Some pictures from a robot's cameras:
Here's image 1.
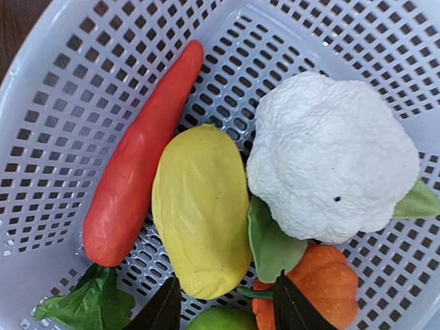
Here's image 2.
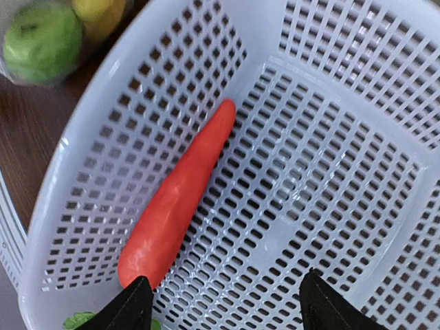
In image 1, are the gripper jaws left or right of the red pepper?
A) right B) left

A) right

